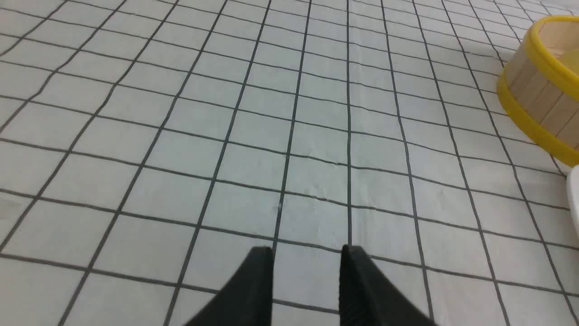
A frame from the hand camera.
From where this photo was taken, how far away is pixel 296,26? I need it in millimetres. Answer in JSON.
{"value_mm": 506}
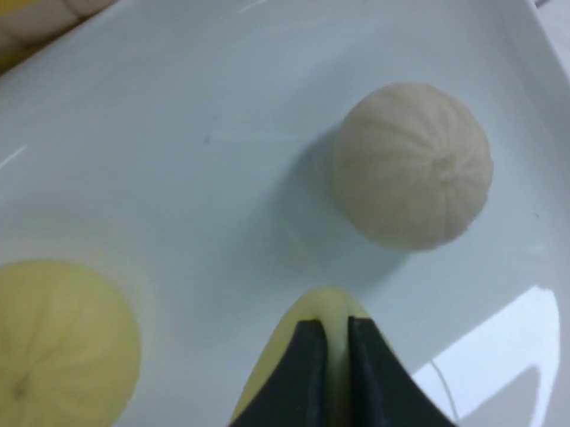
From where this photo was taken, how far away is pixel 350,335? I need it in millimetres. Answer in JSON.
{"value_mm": 106}
